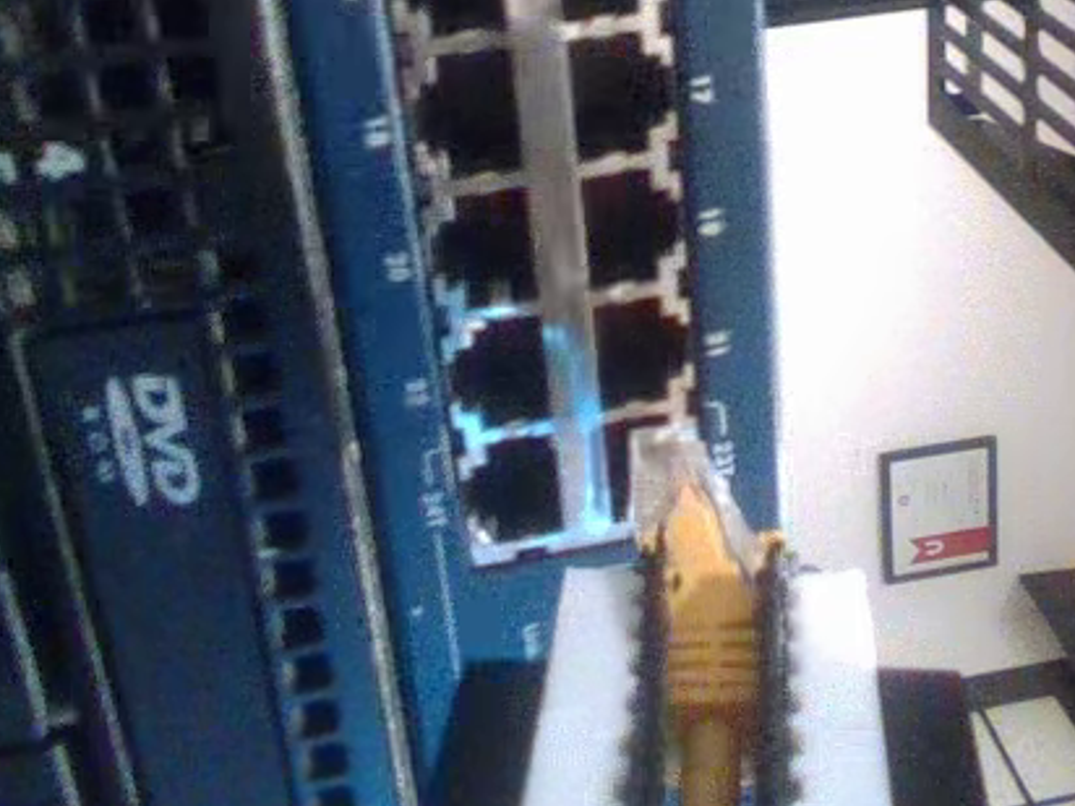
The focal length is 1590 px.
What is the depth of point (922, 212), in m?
3.291
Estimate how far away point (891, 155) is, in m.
3.199
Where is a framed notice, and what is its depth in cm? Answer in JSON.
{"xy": [938, 489], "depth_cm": 391.5}
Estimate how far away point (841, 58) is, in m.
3.104
